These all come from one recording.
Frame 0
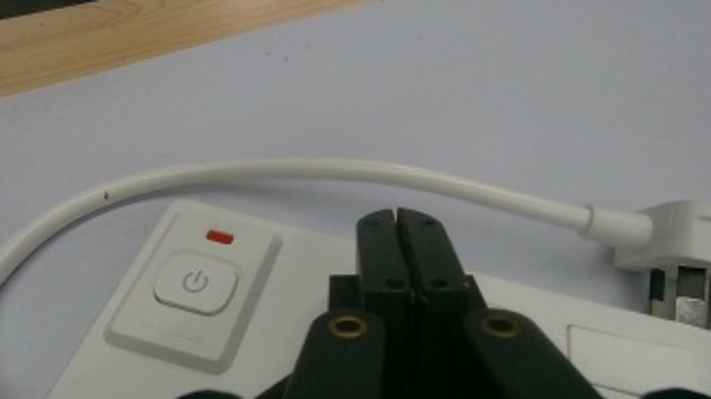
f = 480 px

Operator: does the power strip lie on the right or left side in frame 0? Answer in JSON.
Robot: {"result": "left"}
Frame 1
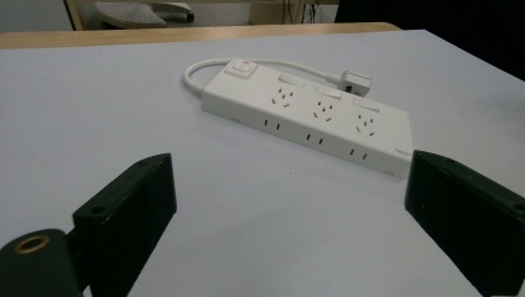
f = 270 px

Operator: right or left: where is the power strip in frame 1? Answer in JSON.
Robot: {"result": "right"}
